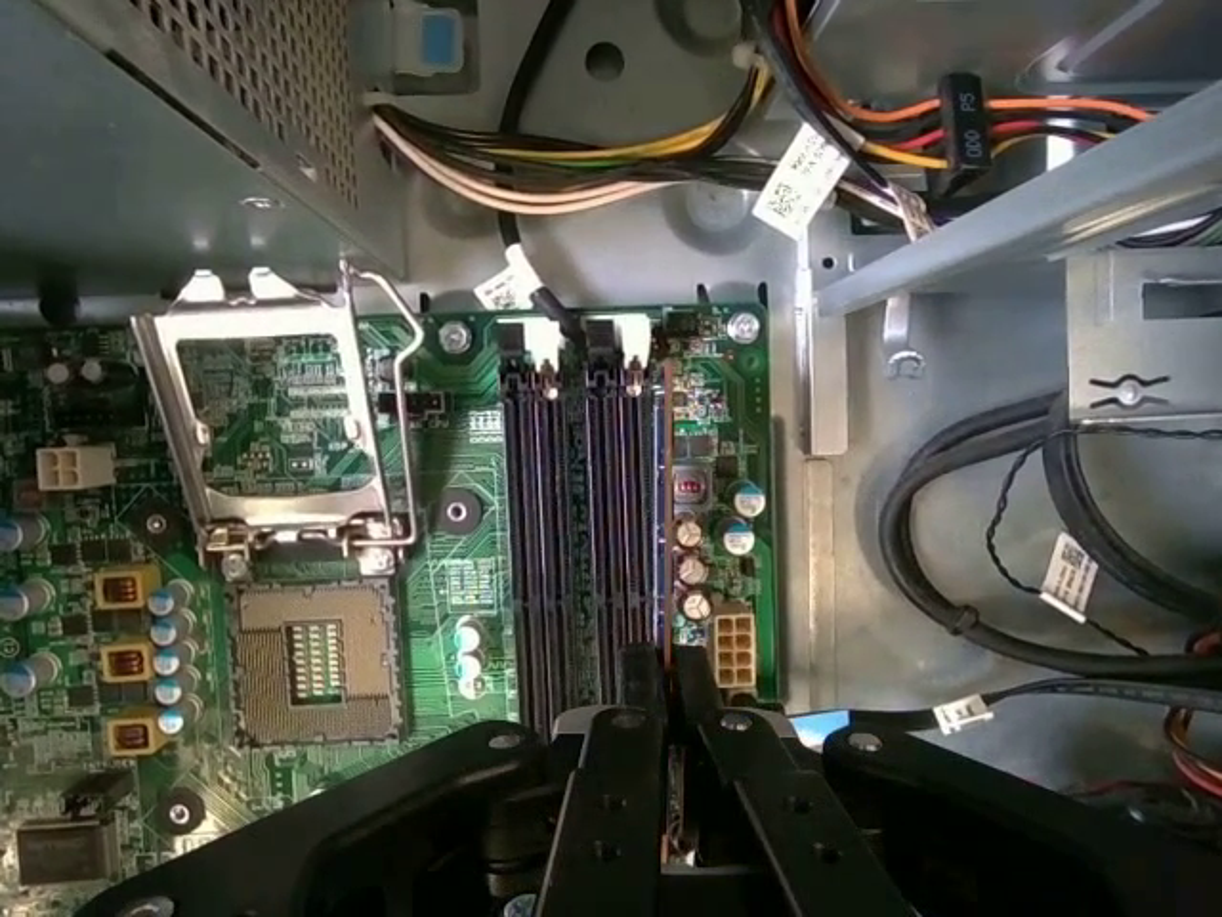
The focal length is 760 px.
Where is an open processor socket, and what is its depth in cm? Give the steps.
Pixel: (316, 658)
Edges: (237, 666), (394, 661)
Apparent span = √((394 - 237)² + (666 - 661)²) = 157 px
True span ≈ 3.9 cm
Distance from the camera = focal length × true span / apparent span = 760 × 3.9 / 157 = 18.9 cm
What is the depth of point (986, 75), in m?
0.167
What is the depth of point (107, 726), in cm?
18.3
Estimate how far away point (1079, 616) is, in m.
0.200
